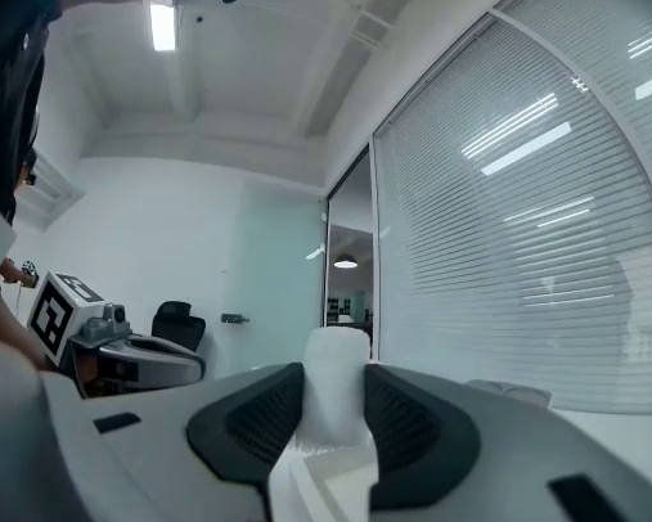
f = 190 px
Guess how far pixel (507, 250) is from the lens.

around 43.7 cm

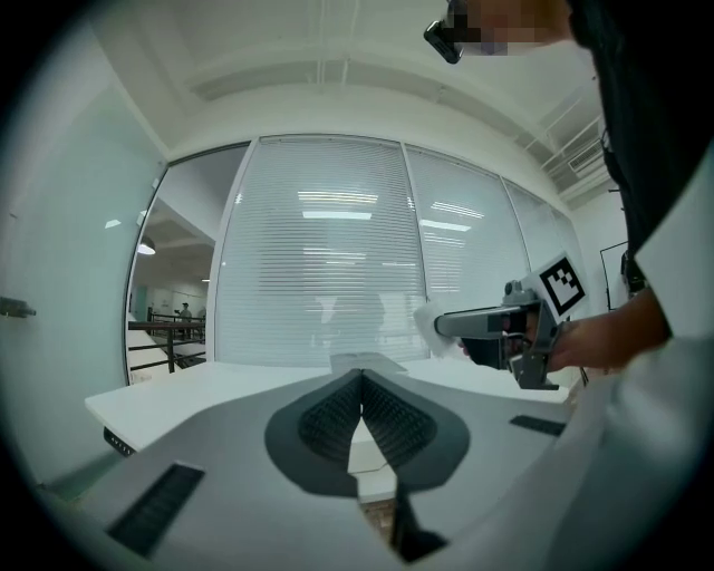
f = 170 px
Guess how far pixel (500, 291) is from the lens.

around 93.2 cm

